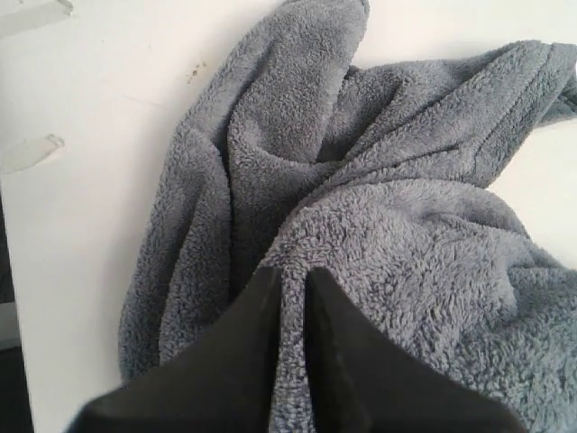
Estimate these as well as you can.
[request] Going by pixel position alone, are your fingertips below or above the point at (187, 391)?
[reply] Above.
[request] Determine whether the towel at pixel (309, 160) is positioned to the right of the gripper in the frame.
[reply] Yep.
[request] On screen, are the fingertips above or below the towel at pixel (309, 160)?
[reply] Below.
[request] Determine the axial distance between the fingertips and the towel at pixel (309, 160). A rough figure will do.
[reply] ~17 centimeters.
